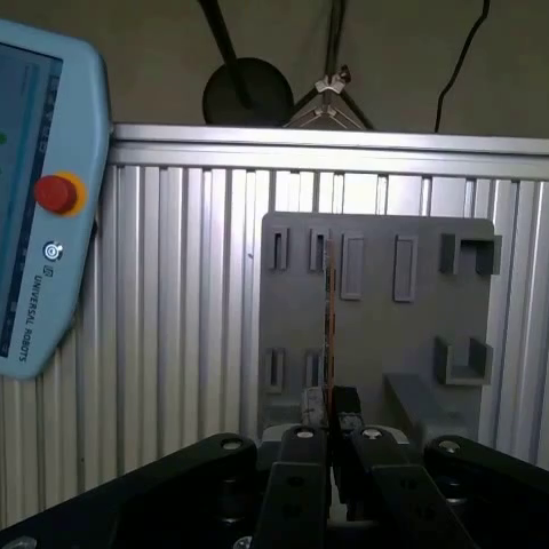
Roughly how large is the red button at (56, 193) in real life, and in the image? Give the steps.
Actual span ~ 2.9 cm
Edges: (56, 176), (56, 213)
Span in pixels = 213 - 176 = 37 px
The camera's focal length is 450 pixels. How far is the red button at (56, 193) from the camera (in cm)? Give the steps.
Depth = focal length * actual span / span in pixels = 450 * 2.9 / 37 = 35.3 cm
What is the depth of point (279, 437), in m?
0.13
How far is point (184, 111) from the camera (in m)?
1.27
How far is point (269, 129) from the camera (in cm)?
40.1
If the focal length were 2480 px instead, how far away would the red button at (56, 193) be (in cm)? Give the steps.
Depth = focal length * actual span / span in pixels = 2480 * 2.9 / 37 = 194.4 cm
